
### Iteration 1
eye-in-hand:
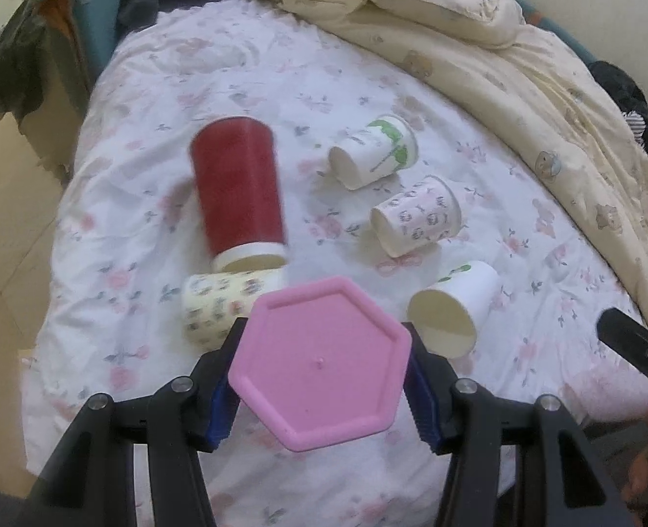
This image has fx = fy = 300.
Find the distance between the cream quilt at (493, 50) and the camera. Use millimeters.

486mm

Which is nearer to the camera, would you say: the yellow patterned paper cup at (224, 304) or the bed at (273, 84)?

The yellow patterned paper cup

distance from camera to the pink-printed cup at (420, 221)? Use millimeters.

259mm

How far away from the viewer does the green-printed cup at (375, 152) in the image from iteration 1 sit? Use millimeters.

283mm

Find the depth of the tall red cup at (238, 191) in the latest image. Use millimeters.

215mm


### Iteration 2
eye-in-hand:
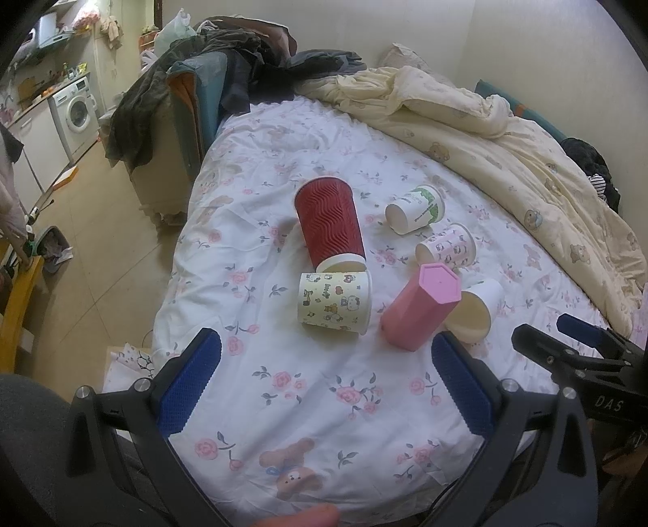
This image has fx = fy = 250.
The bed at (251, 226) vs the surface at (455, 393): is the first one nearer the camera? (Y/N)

N

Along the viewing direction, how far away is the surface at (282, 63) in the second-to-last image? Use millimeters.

397mm

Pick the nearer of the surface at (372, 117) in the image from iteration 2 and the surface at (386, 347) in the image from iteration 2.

The surface at (386, 347) in the image from iteration 2

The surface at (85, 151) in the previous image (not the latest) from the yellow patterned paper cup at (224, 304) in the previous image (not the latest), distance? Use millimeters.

321mm

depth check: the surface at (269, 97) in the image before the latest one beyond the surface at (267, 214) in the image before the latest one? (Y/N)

Y

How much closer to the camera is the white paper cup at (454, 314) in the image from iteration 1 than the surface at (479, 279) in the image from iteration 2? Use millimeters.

125mm

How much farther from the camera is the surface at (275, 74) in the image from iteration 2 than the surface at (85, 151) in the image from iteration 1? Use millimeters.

461mm

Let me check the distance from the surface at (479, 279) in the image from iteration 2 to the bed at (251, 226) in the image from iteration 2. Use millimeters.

359mm

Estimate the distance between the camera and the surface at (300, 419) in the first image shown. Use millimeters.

78mm

